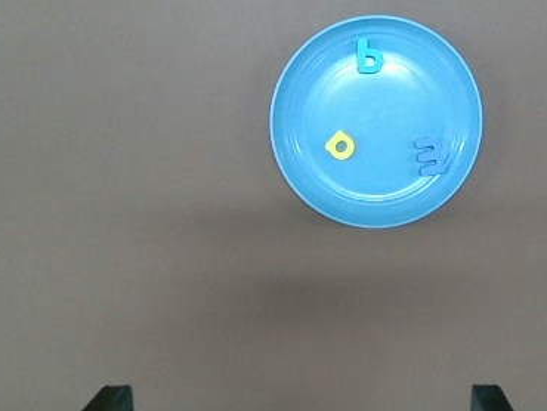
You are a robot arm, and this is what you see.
depth to the spot at column 172, row 349: 61.6 cm.
est. distance the spot at column 507, row 17 to the spot at column 343, row 260: 28.4 cm.
the spot at column 454, row 135 camera range: 52.4 cm.
depth of the spot at column 39, row 36: 56.2 cm.
